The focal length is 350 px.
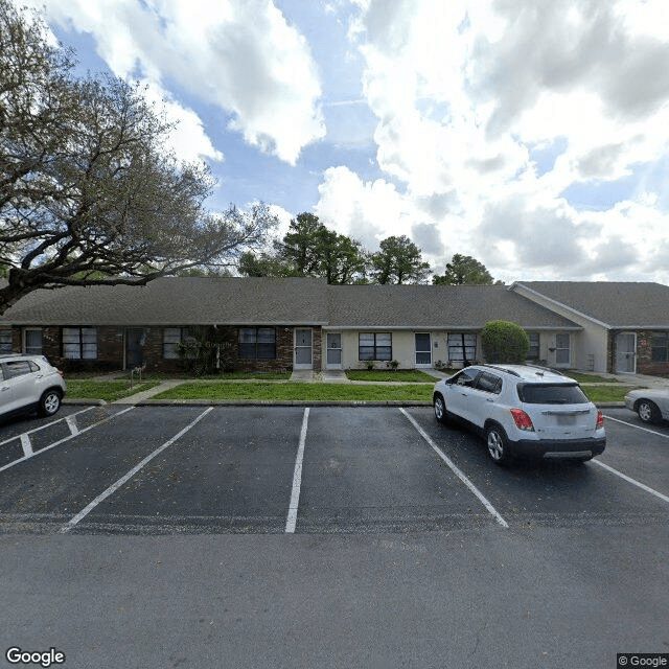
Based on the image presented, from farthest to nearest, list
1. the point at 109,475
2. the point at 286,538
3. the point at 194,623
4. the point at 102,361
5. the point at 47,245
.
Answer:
1. the point at 102,361
2. the point at 47,245
3. the point at 109,475
4. the point at 286,538
5. the point at 194,623

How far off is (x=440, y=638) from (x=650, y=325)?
22.0 metres

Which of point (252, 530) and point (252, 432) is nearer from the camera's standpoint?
point (252, 530)

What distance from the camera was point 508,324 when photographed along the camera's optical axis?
1758cm

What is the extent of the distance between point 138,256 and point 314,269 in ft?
88.6

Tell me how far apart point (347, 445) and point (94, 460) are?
485 cm

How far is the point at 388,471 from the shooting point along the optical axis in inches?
245

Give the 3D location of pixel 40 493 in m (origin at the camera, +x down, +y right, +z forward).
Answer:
(2.39, -4.42, 5.28)

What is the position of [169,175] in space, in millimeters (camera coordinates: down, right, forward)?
(-6413, -6624, 14133)

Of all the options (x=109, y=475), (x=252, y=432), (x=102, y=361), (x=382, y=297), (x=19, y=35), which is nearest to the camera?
(x=109, y=475)

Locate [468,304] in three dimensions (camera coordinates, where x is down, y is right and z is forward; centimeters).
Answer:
(-183, 825, 2158)

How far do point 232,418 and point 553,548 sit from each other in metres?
7.54

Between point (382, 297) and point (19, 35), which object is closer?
point (19, 35)

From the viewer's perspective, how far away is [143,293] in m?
21.1

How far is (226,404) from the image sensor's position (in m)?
10.9

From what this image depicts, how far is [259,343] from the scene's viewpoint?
18141mm

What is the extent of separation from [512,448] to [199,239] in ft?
46.0

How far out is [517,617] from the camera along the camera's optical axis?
310cm

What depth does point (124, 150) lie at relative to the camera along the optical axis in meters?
12.4

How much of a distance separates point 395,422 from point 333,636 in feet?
21.4

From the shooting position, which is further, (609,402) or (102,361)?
(102,361)

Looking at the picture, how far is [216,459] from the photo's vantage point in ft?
21.9

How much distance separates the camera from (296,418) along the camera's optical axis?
953 cm
